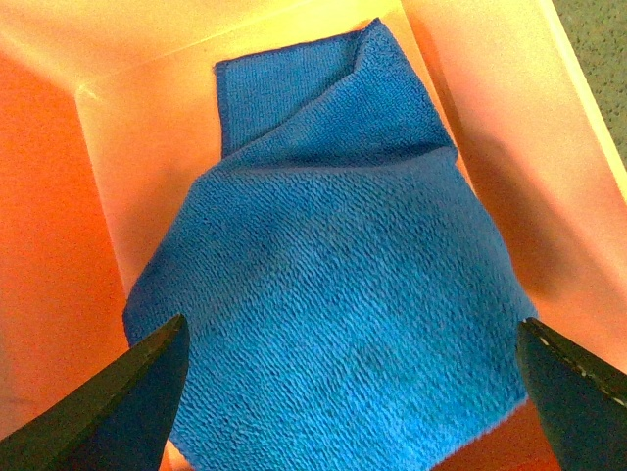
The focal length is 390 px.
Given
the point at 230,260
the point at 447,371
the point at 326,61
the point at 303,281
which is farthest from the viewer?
the point at 326,61

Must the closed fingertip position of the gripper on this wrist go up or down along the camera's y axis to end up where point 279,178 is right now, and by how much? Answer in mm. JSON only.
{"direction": "up", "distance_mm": 52}

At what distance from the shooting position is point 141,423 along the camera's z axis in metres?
0.079

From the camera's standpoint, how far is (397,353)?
0.143 m

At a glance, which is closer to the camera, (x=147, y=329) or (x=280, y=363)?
(x=280, y=363)

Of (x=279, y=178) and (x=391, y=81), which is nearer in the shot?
(x=279, y=178)

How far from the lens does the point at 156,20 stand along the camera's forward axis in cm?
22.3

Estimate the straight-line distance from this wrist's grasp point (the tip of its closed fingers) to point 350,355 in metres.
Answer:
0.052

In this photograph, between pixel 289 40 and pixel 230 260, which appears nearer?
pixel 230 260

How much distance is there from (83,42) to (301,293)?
7.70 inches

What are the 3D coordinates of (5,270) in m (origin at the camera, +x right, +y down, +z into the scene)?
(-0.134, 0.013, 0.167)

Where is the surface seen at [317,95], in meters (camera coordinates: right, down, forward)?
(0.002, -0.085, 0.229)

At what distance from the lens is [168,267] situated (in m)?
0.191

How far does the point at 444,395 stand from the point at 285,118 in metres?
0.170

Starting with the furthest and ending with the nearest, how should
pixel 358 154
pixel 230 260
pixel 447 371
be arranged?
pixel 358 154 → pixel 230 260 → pixel 447 371

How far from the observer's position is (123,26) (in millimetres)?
219

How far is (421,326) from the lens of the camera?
0.466 ft

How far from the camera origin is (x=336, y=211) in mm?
163

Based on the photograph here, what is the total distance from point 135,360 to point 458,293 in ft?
0.353

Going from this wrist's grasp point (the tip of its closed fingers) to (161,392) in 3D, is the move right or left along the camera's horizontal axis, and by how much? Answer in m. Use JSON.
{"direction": "left", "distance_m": 0.042}

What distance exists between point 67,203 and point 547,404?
236 mm

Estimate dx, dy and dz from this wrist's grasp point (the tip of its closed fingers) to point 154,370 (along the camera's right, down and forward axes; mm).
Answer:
(-42, 5, -17)

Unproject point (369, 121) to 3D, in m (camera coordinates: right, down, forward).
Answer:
(0.030, -0.064, 0.211)

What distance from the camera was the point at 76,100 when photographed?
0.816 ft

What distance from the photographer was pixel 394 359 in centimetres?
14.3

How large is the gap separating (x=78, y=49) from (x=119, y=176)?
0.074m

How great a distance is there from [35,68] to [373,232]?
8.46 inches
